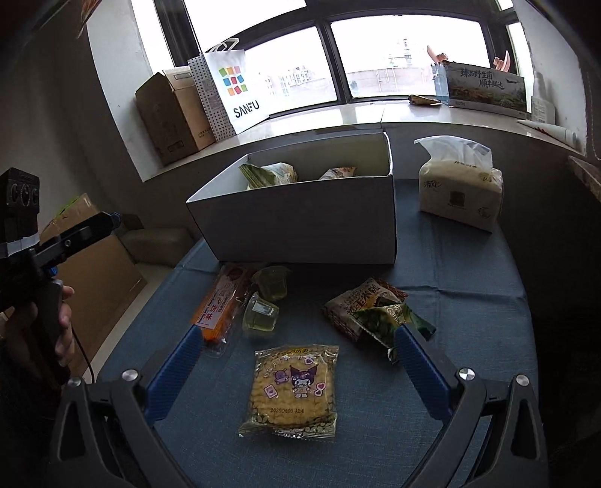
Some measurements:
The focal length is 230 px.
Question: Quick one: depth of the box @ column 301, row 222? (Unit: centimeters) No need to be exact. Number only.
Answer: 28

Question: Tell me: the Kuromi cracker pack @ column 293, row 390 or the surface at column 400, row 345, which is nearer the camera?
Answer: surface at column 400, row 345

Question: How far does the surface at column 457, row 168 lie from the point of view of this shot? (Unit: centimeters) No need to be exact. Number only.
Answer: 26

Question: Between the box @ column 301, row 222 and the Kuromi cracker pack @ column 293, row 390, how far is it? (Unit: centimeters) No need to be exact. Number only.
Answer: 19

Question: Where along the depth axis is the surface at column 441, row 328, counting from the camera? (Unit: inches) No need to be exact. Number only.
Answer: 8

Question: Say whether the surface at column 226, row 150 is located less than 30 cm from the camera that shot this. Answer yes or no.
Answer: no

